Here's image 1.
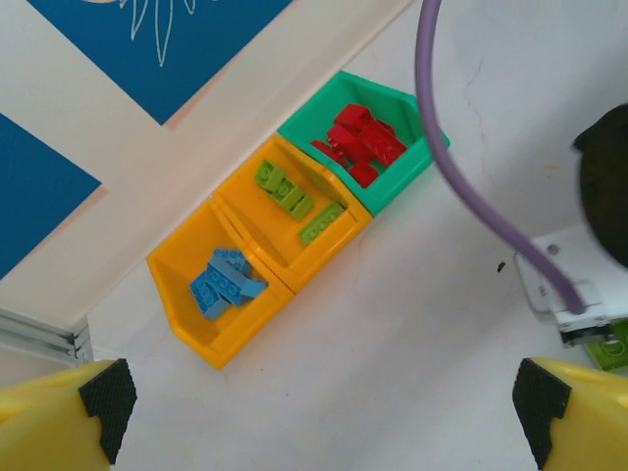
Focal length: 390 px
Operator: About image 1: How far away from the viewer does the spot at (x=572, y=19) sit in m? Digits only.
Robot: 0.468
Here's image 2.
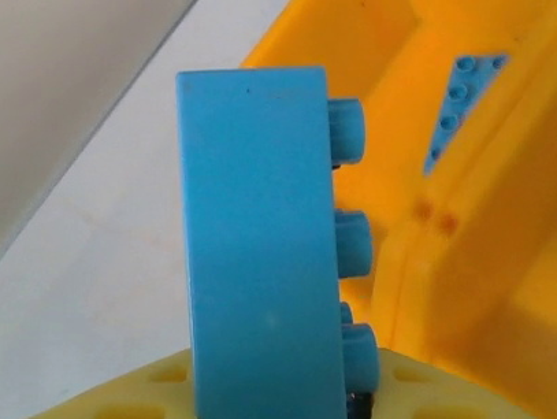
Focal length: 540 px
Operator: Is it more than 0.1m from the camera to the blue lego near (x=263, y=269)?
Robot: No
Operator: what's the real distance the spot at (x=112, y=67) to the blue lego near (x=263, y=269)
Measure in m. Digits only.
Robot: 0.473
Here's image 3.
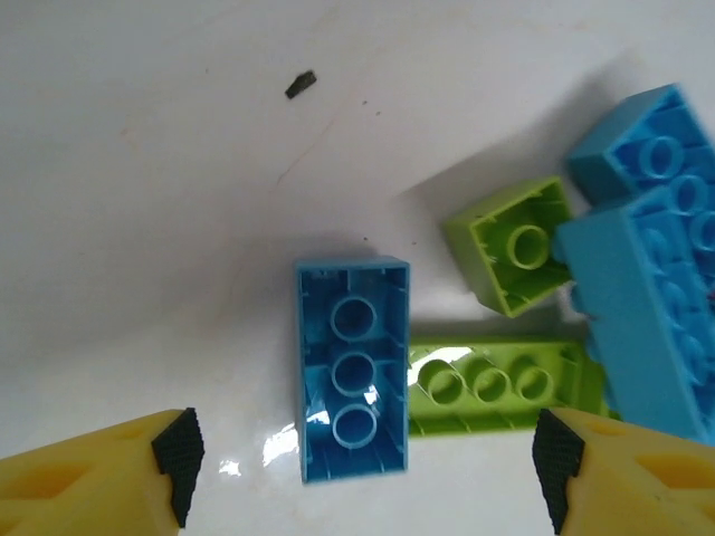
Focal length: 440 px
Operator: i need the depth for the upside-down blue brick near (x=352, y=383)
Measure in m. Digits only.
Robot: 0.127
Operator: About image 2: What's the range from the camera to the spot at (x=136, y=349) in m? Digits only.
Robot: 0.310
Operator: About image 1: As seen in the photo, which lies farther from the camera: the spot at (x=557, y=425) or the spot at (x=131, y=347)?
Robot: spot at (x=131, y=347)
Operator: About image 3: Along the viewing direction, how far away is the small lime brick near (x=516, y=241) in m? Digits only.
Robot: 0.136
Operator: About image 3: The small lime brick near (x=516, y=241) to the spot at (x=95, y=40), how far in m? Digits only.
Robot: 0.134
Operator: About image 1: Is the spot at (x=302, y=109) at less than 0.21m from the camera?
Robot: No
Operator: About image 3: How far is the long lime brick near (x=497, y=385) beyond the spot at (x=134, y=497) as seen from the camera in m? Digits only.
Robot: 0.080
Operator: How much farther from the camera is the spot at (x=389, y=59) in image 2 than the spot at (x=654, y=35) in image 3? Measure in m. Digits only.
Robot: 0.141
